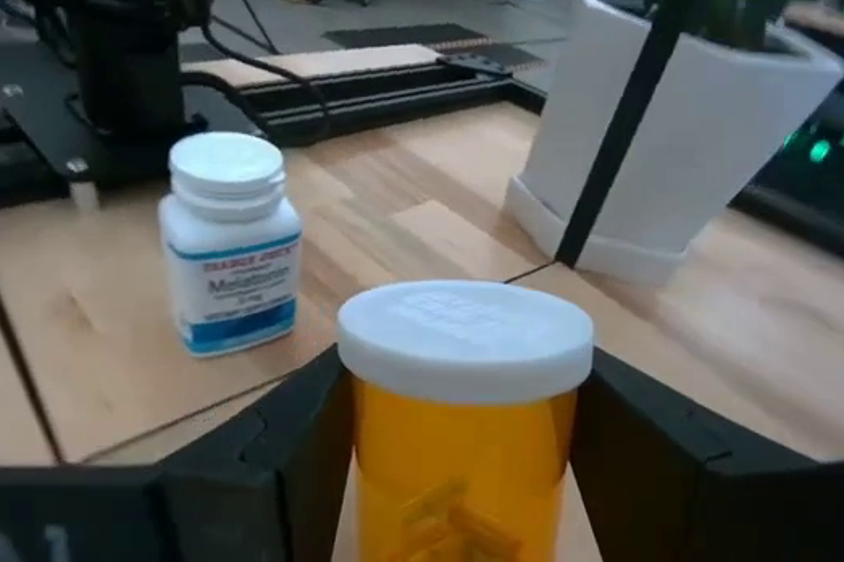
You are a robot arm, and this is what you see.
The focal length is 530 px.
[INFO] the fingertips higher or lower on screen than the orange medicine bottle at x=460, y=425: higher
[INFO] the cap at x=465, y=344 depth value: 8cm
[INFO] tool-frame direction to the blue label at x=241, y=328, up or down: down
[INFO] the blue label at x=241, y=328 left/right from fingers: left: 8cm
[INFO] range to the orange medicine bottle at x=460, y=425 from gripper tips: 3cm
